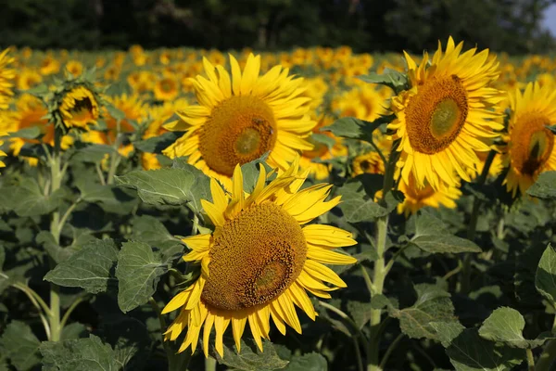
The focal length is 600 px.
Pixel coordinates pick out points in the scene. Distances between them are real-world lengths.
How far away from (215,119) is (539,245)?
1.19 meters

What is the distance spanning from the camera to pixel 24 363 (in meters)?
2.25

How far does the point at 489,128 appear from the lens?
2150 millimetres

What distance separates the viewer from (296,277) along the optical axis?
153cm

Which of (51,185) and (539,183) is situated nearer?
(539,183)

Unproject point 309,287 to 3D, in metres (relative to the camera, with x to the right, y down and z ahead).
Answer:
(0.08, 0.26, 1.55)

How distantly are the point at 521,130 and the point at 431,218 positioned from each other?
49 cm

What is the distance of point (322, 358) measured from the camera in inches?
75.0

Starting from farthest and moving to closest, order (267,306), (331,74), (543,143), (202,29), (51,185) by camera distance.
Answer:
1. (202,29)
2. (331,74)
3. (51,185)
4. (543,143)
5. (267,306)

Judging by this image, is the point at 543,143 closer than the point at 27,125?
Yes

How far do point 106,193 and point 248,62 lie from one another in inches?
31.4

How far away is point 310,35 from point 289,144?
30.7m

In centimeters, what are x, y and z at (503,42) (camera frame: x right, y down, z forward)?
(1294, -821, 3466)

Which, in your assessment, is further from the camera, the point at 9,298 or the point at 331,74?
the point at 331,74

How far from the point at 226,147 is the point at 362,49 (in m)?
33.2

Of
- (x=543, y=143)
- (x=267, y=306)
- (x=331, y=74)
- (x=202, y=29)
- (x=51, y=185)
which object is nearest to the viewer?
(x=267, y=306)

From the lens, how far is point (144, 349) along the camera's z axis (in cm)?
184

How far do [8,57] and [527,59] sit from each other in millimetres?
11328

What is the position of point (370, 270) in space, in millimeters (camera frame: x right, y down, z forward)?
(391, 360, 2566)

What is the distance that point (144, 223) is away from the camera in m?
2.17

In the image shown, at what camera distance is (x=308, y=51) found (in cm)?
1130

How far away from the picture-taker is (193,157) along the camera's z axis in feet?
7.32

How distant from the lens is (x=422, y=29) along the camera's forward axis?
109 feet
